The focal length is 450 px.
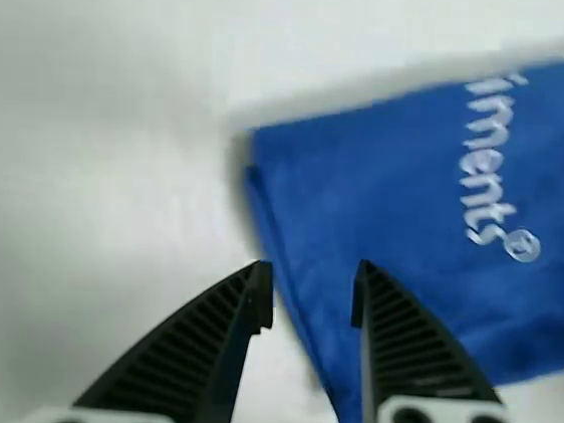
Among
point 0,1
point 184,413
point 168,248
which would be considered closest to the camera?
point 184,413

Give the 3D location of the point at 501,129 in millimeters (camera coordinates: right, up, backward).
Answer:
(83, 31, -172)

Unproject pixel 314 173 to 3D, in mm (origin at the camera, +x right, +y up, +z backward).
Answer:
(13, 15, -181)

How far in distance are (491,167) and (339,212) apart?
0.204 ft

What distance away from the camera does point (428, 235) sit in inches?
7.53

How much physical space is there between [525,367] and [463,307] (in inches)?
1.71

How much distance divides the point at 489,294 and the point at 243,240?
0.364ft

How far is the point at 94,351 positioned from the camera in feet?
0.73

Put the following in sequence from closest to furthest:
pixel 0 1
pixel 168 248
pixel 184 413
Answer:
pixel 184 413
pixel 0 1
pixel 168 248

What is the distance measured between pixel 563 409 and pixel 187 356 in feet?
0.76

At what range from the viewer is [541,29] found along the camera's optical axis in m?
0.16

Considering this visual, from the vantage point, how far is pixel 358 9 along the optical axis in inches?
6.18

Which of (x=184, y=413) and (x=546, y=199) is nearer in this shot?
(x=184, y=413)

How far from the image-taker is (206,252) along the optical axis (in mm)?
198

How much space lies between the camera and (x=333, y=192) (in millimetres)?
184

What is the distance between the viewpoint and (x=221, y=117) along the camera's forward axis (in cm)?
17.4

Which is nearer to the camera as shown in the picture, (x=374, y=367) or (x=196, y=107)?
(x=374, y=367)

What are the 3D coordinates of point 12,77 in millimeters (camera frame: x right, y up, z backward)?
(-99, 49, -169)

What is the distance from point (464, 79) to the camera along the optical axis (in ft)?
0.55

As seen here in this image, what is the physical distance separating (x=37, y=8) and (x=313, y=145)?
0.11 meters

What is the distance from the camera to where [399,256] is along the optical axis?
0.20 meters

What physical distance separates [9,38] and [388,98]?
0.14 metres
